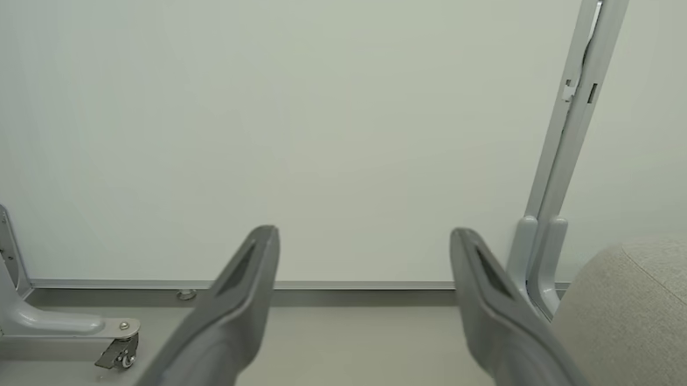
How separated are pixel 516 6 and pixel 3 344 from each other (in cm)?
100.0

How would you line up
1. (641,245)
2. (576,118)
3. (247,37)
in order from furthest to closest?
(576,118)
(247,37)
(641,245)

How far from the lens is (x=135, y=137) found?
703 mm

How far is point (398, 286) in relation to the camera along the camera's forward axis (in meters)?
0.870

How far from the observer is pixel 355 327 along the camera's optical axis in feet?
2.784

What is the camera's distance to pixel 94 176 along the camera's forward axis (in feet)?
2.368

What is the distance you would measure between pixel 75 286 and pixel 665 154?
115.0 centimetres

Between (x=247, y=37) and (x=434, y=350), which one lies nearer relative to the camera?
(x=247, y=37)

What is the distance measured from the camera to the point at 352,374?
2.417ft

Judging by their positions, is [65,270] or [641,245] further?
[65,270]

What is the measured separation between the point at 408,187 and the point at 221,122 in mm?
341

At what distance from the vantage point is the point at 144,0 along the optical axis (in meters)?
0.626

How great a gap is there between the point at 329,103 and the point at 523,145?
357 mm

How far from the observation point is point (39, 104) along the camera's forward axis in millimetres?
667

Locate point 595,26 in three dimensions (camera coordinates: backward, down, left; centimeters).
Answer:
(-70.6, -27.5, -41.6)

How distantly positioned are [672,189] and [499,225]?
0.359 metres

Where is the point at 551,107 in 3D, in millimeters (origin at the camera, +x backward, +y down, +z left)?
(-749, -149, -364)

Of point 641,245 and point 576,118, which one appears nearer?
point 641,245

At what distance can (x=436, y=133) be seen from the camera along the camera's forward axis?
2.454 ft

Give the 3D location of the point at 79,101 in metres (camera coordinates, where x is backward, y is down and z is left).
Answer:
(-0.672, -0.141, 0.407)

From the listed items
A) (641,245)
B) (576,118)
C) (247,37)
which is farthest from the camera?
(576,118)

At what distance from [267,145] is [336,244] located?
0.228 metres

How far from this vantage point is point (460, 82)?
0.717 meters
